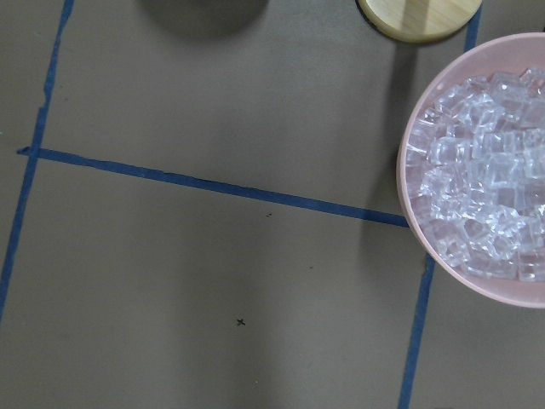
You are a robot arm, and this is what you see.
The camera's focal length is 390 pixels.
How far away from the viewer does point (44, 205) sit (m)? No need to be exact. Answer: 0.39
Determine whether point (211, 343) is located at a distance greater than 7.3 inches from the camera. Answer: Yes.
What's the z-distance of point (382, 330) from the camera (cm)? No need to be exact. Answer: 38
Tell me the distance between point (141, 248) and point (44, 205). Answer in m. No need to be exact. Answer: 0.11
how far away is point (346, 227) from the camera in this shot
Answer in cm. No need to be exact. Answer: 38
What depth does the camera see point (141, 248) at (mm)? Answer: 387
